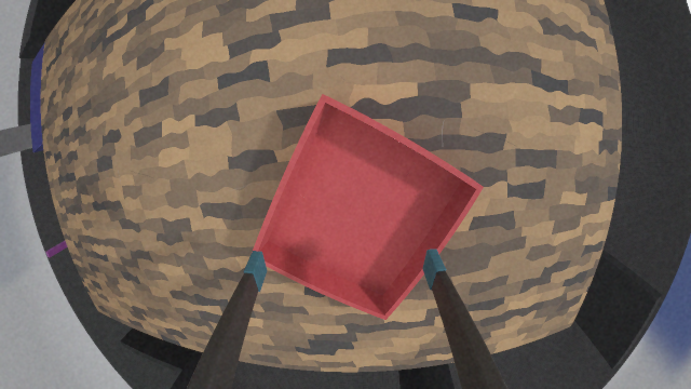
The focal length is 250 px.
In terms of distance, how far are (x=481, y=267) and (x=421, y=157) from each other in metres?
0.110

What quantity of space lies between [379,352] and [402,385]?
0.185m

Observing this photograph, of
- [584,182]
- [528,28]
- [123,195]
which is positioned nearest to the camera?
[528,28]

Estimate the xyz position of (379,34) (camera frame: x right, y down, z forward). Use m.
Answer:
(0.023, -0.106, 0.139)

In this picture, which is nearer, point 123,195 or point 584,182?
point 584,182

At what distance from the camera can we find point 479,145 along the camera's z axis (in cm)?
15.5

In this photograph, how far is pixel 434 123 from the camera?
0.154 m

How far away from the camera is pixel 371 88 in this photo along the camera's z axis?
0.150 m

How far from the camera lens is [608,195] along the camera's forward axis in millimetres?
152

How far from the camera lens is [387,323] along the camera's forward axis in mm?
204

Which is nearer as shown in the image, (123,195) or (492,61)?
(492,61)

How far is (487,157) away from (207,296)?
284 millimetres

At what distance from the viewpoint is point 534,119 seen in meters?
0.145

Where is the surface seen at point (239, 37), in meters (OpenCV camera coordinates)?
(-0.078, -0.115, 0.144)

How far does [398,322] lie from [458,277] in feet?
0.225

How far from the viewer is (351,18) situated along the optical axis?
13.7 cm

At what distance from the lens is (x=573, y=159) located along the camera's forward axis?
0.149m
